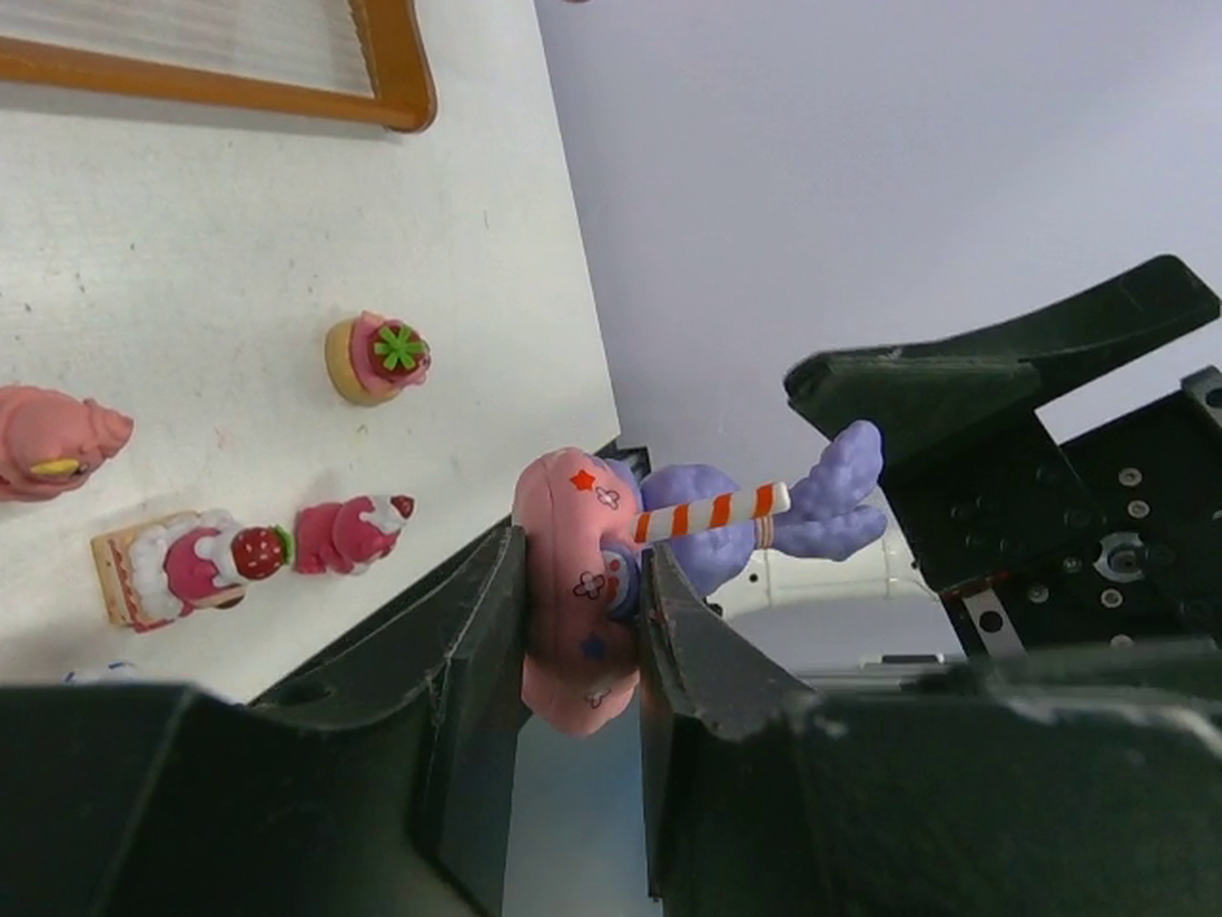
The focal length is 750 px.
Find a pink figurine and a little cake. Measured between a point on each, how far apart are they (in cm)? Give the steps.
Pink figurine: pixel (58, 438), depth ≈ 22.9 cm
Little cake: pixel (379, 354), depth ≈ 41.7 cm
Difference across the image ≈ 6.9 cm
Depth difference = 41.7 - 22.9 = 18.8 cm
Total distance = sqrt(difference across the image^2 + depth difference^2) = sqrt(6.9^2 + 18.8^2) = 20.0 cm
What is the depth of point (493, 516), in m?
0.589
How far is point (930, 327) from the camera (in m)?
0.767
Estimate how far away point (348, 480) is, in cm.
44.2
